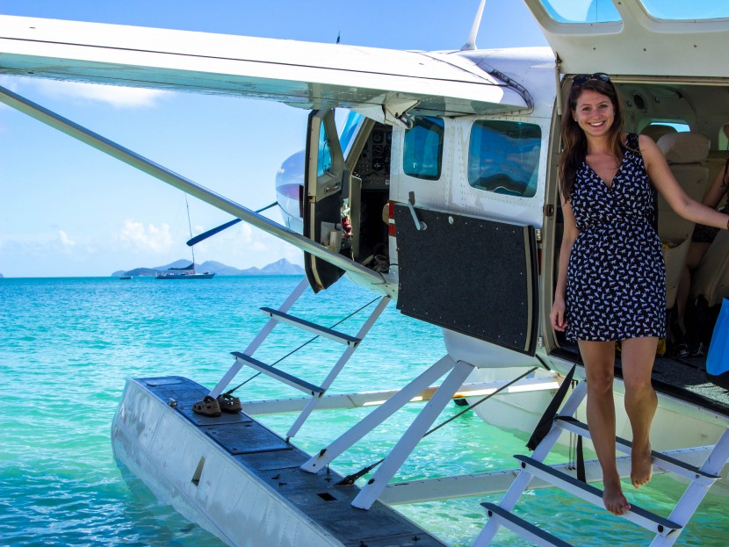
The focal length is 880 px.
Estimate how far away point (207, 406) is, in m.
7.266
